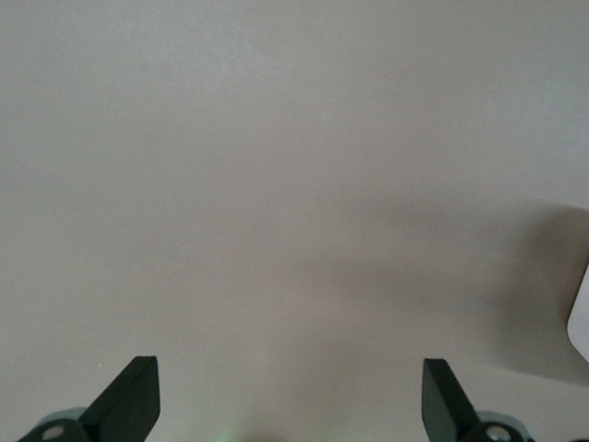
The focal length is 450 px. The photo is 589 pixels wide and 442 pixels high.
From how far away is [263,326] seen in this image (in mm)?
674

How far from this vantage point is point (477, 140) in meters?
0.590

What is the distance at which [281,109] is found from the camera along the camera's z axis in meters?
0.603

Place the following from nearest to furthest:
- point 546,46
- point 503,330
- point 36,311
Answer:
point 546,46 < point 503,330 < point 36,311

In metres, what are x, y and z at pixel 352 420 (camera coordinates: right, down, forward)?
(0.091, 0.311, 0.697)

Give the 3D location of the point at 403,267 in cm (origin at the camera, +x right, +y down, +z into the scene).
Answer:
(15.6, 6.7, 63.7)

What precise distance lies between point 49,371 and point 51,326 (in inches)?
3.04

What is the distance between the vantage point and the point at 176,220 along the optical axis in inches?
25.54

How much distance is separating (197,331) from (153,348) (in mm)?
76

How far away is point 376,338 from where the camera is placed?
66.4cm

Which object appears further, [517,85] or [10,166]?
[10,166]

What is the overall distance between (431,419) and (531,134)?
0.556 m

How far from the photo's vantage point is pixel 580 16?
0.547 m

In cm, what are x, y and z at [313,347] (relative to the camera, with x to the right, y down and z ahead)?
(2.9, 19.0, 67.5)

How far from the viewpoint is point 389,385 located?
2.227ft

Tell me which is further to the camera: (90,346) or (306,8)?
(90,346)

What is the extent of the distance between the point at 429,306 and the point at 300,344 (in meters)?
0.200

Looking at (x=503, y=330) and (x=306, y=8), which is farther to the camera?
(x=503, y=330)

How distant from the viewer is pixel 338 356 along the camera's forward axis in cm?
67.5

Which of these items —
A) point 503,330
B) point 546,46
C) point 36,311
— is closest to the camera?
point 546,46

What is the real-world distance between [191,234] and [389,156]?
30.0 centimetres

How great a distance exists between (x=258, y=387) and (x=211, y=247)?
0.231 meters

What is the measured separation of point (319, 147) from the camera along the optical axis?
610mm
